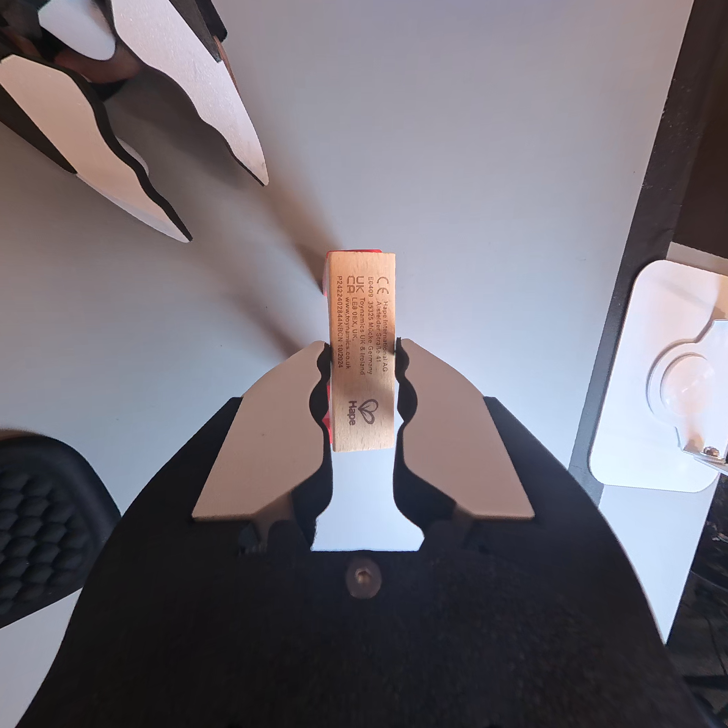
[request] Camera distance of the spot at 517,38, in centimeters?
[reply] 24.7 cm.
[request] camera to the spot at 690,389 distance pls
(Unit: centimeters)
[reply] It's roughly 30.7 cm from the lens.
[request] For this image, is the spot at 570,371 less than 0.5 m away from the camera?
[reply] yes
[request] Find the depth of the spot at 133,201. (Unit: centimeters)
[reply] Maybe 16.9 cm.
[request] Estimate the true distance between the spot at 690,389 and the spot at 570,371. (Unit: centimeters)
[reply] That's roughly 13.1 cm.
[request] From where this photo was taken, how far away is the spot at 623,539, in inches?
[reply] About 13.1 in.
